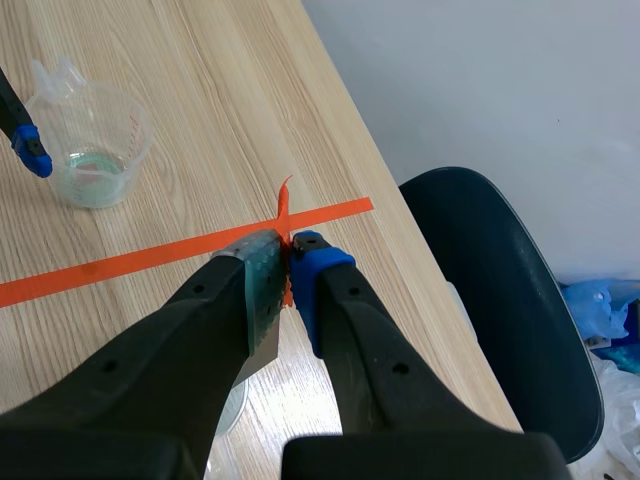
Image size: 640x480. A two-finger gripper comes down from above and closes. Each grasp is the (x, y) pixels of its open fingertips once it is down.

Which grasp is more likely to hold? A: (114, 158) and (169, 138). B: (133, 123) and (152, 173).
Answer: A

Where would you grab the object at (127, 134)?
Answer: [[70, 121], [162, 137]]

